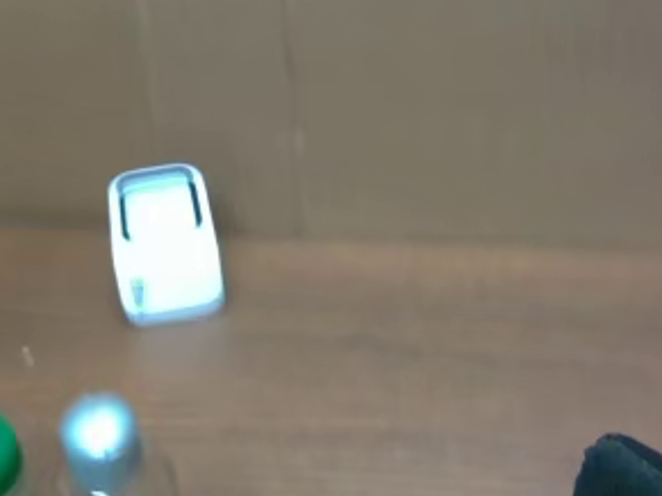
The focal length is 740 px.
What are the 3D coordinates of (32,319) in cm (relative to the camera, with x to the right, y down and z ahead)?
(-27.4, 6.6, 65.2)

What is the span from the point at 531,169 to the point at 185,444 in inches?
14.87

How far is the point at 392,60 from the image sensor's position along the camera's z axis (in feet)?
2.12

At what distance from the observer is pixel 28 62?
71.8 centimetres

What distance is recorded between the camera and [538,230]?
2.300ft

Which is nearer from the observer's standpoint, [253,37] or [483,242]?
[253,37]

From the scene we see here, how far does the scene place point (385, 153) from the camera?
690mm

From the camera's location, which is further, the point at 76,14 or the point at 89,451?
the point at 76,14

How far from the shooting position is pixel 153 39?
2.223 feet

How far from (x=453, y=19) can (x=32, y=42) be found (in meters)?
0.41

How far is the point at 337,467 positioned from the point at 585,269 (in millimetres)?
311

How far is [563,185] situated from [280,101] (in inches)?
10.23

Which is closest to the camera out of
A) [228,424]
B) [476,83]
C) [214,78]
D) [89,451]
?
[89,451]

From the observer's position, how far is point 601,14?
59.6cm

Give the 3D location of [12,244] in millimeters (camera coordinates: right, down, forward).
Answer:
(-352, -3, 778)

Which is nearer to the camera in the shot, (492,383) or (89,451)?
(89,451)

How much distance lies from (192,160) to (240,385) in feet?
0.88

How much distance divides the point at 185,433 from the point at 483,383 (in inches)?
8.54

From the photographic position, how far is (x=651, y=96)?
2.037ft

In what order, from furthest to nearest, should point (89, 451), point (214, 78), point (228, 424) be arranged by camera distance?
point (214, 78), point (228, 424), point (89, 451)

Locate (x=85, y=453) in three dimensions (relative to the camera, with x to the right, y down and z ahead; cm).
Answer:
(-9.9, 8.3, 29.2)

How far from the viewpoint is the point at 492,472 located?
0.49 meters

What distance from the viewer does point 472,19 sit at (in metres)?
0.61
